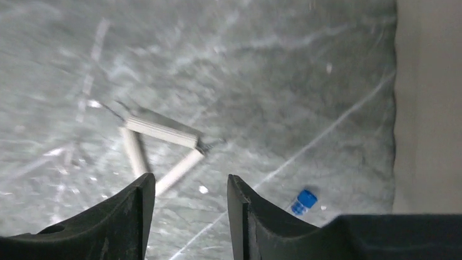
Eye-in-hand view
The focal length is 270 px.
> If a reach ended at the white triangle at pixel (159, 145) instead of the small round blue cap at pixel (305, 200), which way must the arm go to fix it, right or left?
right
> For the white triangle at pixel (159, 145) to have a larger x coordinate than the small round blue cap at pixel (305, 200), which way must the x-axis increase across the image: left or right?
left
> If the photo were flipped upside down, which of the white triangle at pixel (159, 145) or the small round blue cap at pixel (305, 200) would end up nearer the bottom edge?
the white triangle
